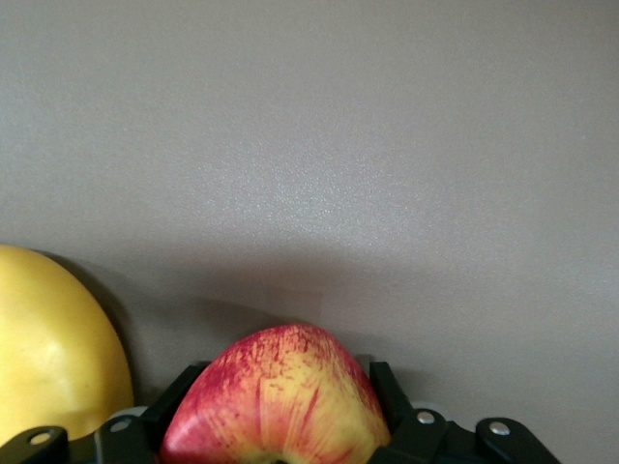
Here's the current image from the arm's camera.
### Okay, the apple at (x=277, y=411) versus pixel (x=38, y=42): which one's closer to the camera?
The apple at (x=277, y=411).

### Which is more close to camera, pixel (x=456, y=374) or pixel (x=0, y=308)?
Pixel (x=0, y=308).

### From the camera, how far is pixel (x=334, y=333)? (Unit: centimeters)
15.7 cm.

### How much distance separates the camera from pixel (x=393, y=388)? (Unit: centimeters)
13.0 cm.

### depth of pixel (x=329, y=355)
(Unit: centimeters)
12.1 cm.

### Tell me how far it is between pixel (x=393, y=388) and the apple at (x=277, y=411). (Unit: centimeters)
4.8 cm.

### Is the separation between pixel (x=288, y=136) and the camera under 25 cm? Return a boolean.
True

